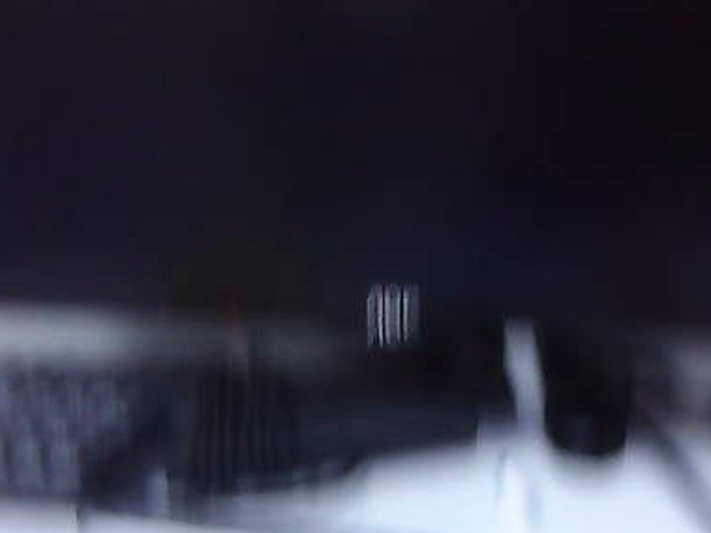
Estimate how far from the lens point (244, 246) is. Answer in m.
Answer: The range from the camera to point (244, 246) is 0.365 m.
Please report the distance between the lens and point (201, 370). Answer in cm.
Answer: In this image, the depth of point (201, 370) is roughly 46.3 cm.
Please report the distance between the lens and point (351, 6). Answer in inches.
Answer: Looking through the camera, point (351, 6) is about 12.3 in away.
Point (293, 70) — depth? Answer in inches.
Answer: Point (293, 70) has a depth from the camera of 13.0 in.
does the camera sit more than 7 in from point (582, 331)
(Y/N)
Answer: Y
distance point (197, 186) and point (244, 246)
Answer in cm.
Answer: Point (197, 186) and point (244, 246) sit about 3.1 cm from each other.
